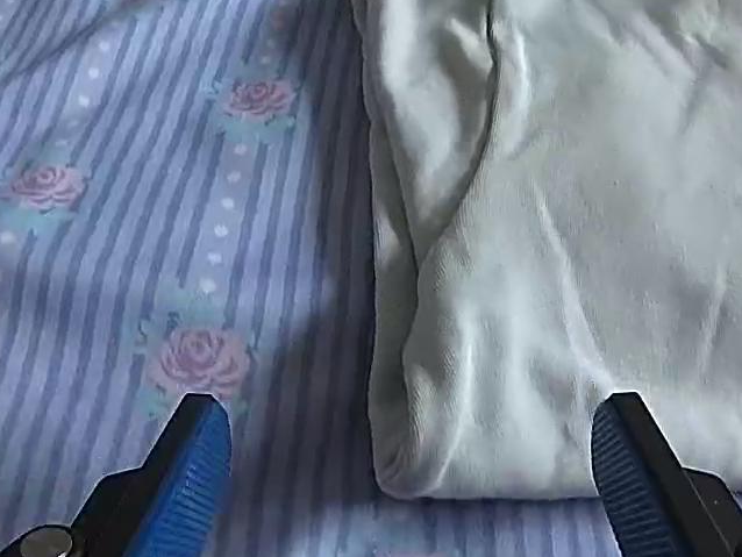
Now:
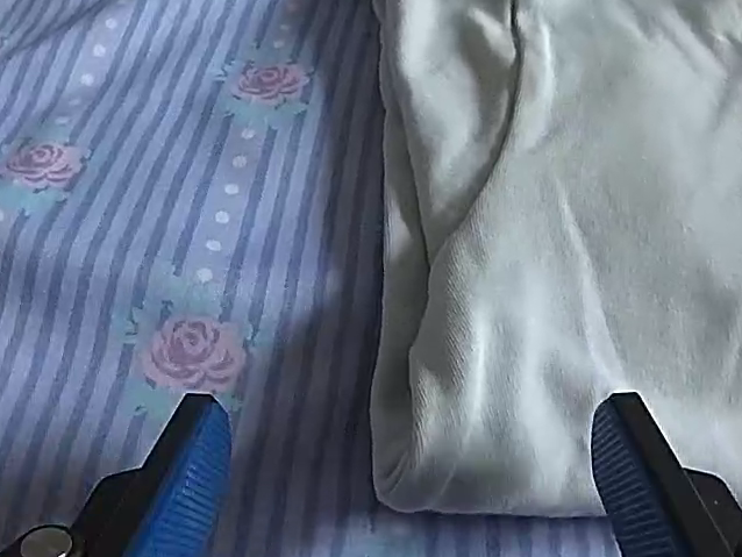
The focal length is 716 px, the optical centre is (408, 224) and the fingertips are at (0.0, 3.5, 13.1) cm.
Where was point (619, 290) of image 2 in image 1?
[597, 286]
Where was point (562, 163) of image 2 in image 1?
[539, 168]
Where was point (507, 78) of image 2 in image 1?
[485, 88]
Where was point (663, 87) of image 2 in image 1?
[634, 93]
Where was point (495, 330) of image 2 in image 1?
[482, 328]
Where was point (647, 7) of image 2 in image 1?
[618, 13]
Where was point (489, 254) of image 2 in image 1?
[473, 257]
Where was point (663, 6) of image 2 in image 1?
[633, 11]
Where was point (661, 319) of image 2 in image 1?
[637, 312]
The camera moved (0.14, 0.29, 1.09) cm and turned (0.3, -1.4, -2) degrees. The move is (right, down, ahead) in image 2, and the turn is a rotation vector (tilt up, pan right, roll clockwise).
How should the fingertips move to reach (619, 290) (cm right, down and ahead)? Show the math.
Same point in image 1: (597, 286)
Lens distortion: small
With the camera's turn undone = (597, 286) rotated by (-0.3, 1.4, 2) degrees = (614, 297)
Parallax in y = 297 - 290 = 7 px, too small to triangulate
Depth: about 15.8 cm
Right of the camera: about 4.8 cm
Down from the camera: about 1.5 cm
Offset = (right, down, depth) - fingertips = (4.8, 1.5, 15.8) - (0.0, 3.5, 13.1) = (4.8, -2.0, 2.7) cm
If I closed now, would that point be between the fingertips? no
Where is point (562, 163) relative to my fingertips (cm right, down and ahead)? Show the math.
Same point in image 1: (539, 168)
Lens distortion: too large to triangulate
Depth: about 17.5 cm
Right of the camera = (x - centre x) * depth / focal length = (562 - 408) * 17.5 / 716 = 3.8 cm
Down from the camera = (y - centre y) * depth / focal length = (163 - 224) * 17.5 / 716 = -1.5 cm
Offset = (right, down, depth) - fingertips = (3.8, -1.5, 17.5) - (0.0, 3.5, 13.1) = (3.8, -5.0, 4.4) cm
If I closed now, would that point be between the fingertips? no
